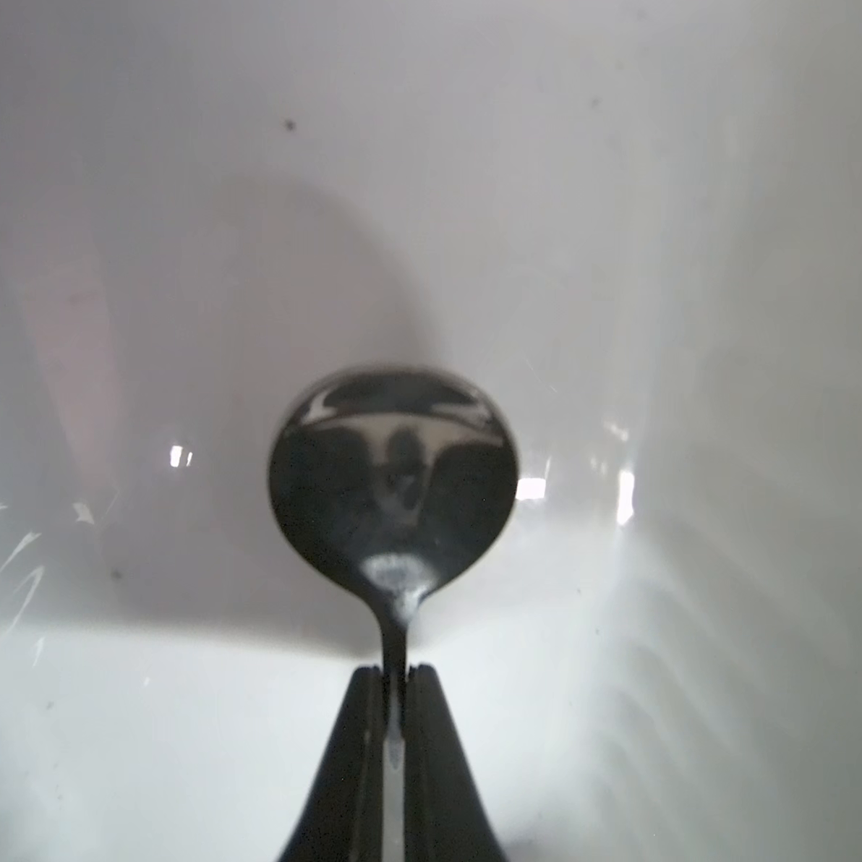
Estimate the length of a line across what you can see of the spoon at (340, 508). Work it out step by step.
True size ≈ 3.6 cm
Edges: (269, 470), (460, 573)
Size in pixels = √((460 - 269)² + (573 - 470)²) = 217 px
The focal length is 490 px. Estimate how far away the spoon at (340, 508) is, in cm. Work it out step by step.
Distance = focal length × true size / size in pixels = 490 × 3.6 / 217 = 8.1 cm
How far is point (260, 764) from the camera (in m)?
0.116
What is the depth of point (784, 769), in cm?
7.5
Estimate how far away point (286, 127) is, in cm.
6.2
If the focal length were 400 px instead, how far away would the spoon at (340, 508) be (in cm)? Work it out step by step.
Distance = focal length × true size / size in pixels = 400 × 3.6 / 217 = 6.6 cm
